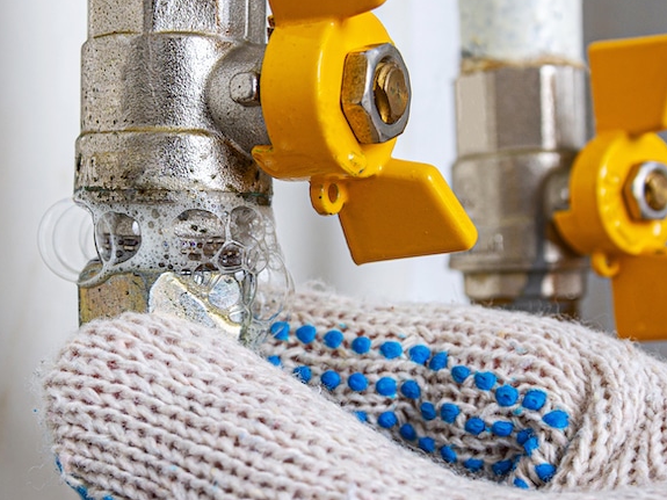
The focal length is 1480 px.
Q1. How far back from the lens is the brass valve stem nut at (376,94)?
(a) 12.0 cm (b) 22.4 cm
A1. (b)

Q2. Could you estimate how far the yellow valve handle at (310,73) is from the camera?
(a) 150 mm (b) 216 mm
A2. (b)

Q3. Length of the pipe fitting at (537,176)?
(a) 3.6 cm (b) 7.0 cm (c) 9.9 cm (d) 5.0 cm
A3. (d)

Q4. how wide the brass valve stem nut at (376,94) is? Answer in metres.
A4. 0.015 m

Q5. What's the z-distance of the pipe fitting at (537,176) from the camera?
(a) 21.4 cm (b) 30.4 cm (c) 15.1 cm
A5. (b)

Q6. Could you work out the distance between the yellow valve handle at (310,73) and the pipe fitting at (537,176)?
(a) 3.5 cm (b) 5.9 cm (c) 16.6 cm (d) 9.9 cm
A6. (d)

